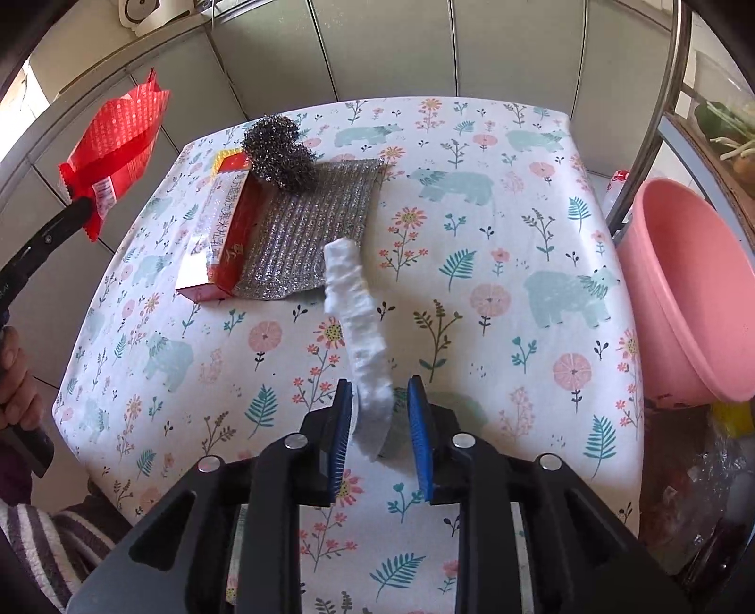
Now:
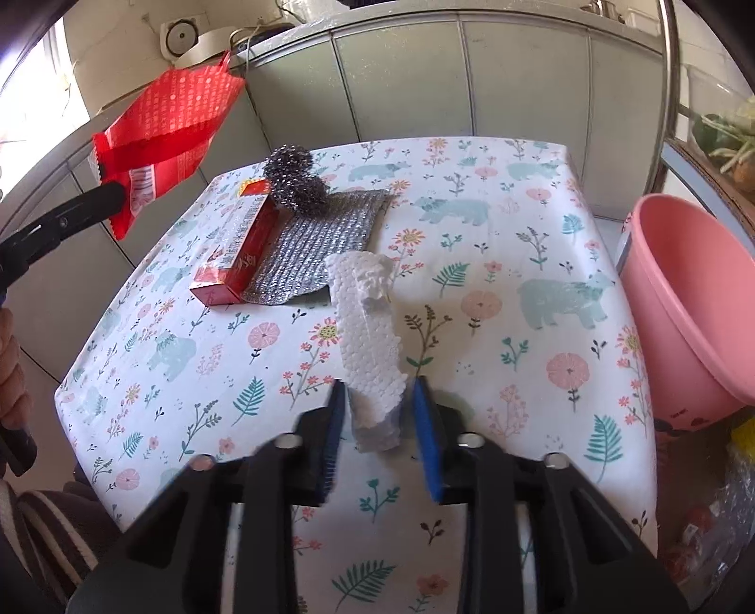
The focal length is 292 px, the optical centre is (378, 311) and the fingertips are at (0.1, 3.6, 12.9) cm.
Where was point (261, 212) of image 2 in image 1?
[243, 193]
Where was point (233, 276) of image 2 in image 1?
[222, 271]
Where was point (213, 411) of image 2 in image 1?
[225, 423]
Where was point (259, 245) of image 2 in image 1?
[245, 230]
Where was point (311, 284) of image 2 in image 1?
[310, 279]
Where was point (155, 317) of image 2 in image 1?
[141, 316]
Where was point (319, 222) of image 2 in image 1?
[309, 200]
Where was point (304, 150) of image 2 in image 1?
[287, 120]
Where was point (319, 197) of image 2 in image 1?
[307, 172]
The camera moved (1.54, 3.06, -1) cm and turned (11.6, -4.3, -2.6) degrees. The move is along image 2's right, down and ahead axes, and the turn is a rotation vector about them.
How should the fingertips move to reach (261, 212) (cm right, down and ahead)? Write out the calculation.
Match in image 1: (243, 193)
Lens distortion: too large to triangulate
Depth by eye ~ 22.2 cm
Right of the camera ~ -9.9 cm
Down from the camera ~ -8.3 cm
Offset = (right, down, depth) - fingertips = (-9.9, -8.3, 22.2) - (0.1, 3.6, 12.9) = (-10.0, -11.9, 9.3) cm
Would closing now pinch that exact spot? no
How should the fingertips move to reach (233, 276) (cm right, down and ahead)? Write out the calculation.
Match in image 1: (222, 271)
Lens distortion: large, but it has little effect on this depth
Without the rotation = (222, 271) rotated by (-11.6, 4.3, 2.6) degrees = (251, 325)
Disparity in y = 325 - 276 = 49 px
Pixels from centre = 325 - 311 = 14 px
Depth = (focal length * move down - pixels from centre * move ahead) / disparity = (292 * 3.06 - 14 * (-1)) / 49 = (893.52 - (-14)) / 49 = 907.52 / 49 = 18.5 cm
Right of the camera ~ -10.1 cm
Down from the camera ~ -2.5 cm
Offset = (right, down, depth) - fingertips = (-10.1, -2.5, 18.5) - (0.1, 3.6, 12.9) = (-10.2, -6.1, 5.6) cm
Would closing now pinch that exact spot? no
